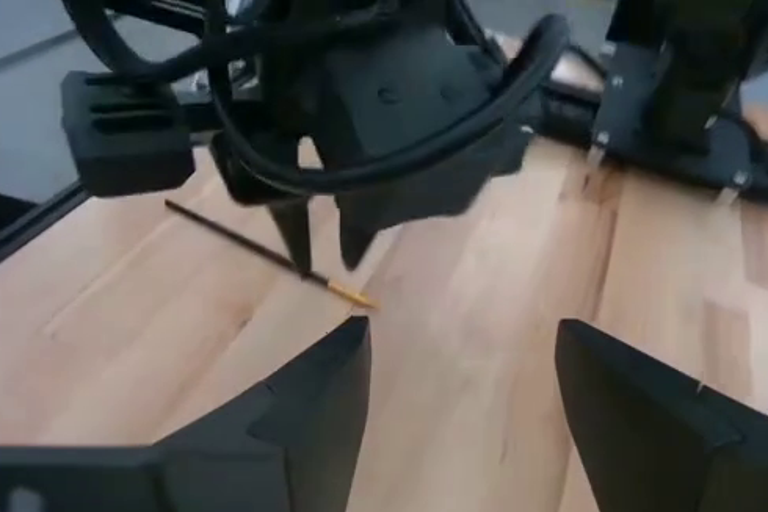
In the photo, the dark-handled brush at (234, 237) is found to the left of the gripper.
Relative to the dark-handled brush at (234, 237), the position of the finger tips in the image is lower.
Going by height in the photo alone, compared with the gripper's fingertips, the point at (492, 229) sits higher.
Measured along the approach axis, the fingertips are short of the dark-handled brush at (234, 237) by 22 cm.
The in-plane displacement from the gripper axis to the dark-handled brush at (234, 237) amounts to 13 cm left and 3 cm down.
